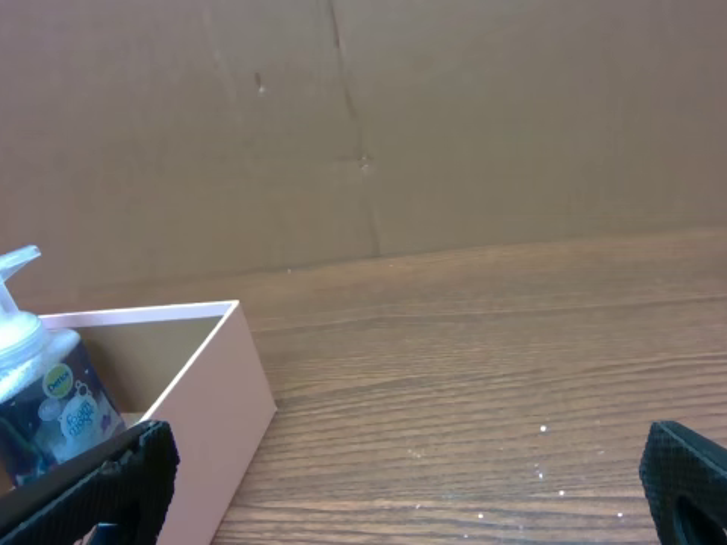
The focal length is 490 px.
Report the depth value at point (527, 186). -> 575 millimeters
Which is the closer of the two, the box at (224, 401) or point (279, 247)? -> The box at (224, 401)
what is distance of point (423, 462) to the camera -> 327 millimeters
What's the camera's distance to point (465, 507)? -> 289 millimeters
